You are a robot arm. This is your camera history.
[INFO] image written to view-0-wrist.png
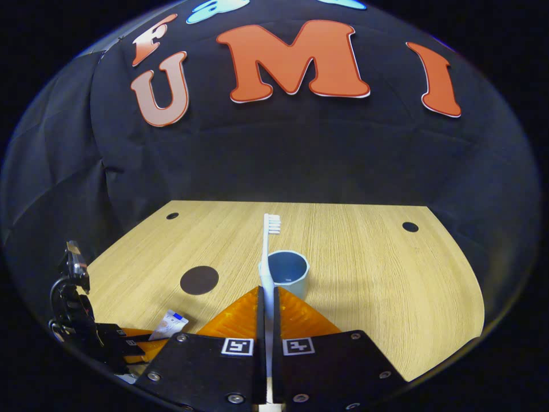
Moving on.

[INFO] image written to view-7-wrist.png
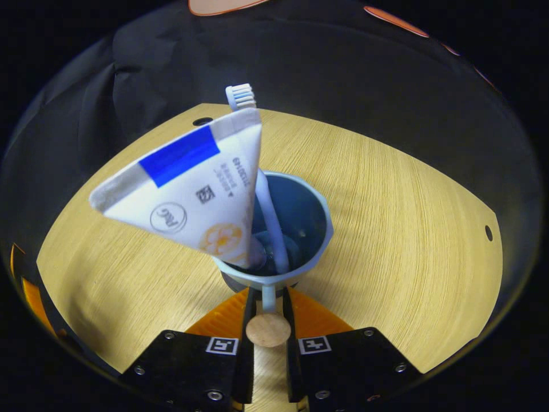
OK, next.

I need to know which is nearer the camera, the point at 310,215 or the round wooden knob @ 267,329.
round wooden knob @ 267,329
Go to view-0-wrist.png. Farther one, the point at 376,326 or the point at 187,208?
point at 187,208
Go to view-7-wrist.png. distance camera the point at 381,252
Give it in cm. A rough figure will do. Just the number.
20
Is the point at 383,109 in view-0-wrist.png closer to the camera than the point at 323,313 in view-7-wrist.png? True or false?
False
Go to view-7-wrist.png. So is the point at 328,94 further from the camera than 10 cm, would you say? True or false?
True
